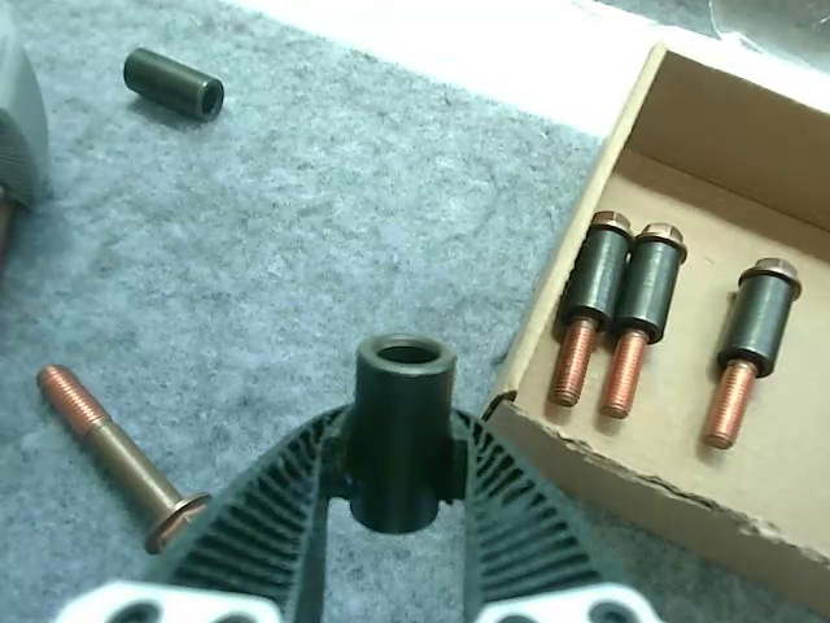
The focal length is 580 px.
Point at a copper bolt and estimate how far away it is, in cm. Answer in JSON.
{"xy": [575, 353], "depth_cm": 19.7}
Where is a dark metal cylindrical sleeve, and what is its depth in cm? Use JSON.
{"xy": [174, 85], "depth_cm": 22.8}
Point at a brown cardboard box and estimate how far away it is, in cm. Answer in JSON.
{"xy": [710, 155], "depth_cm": 24.1}
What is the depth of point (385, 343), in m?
0.12
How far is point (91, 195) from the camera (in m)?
0.22
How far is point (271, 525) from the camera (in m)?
0.09
